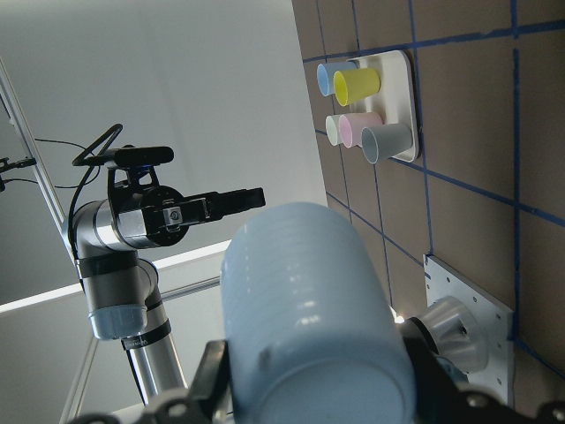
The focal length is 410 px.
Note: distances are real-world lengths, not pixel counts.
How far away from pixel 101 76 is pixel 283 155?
109.5cm

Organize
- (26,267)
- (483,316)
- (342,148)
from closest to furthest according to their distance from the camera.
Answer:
(483,316) → (342,148) → (26,267)

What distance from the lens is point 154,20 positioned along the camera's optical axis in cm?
213.0

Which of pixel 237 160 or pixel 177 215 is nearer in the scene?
pixel 177 215

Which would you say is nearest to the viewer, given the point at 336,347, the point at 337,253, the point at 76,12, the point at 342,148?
the point at 336,347

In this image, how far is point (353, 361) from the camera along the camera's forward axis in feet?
0.395

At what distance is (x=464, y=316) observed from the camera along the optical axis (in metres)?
0.781

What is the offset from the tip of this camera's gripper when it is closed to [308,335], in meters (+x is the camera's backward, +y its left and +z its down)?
(0.038, 0.005, -0.021)

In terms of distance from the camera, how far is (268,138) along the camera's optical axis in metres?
2.473

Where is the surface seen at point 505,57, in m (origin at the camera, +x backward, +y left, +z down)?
(-0.544, -0.294, -0.205)

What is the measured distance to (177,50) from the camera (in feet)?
7.228

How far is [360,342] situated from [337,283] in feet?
0.079

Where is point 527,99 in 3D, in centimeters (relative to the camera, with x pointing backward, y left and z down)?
(-52.7, -31.3, -14.5)

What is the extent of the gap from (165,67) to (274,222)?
2285 mm

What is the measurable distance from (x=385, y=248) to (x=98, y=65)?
1.832 metres

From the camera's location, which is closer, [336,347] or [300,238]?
[336,347]

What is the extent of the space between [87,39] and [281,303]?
2386 millimetres

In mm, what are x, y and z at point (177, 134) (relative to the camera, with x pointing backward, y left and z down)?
(-2355, 610, -444)

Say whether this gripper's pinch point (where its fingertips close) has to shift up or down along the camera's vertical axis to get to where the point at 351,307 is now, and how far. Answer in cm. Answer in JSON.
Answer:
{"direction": "up", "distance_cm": 2.7}

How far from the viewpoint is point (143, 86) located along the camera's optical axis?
222.9cm

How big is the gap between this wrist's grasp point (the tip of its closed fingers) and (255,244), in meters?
0.051

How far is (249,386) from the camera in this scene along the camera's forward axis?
0.400 feet

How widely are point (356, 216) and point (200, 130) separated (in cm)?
137.5

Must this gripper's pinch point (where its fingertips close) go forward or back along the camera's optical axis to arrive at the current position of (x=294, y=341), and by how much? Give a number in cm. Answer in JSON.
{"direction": "back", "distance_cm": 3.9}

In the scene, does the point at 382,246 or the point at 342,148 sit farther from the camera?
the point at 342,148

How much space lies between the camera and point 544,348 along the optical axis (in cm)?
62.5

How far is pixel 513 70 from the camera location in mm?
537
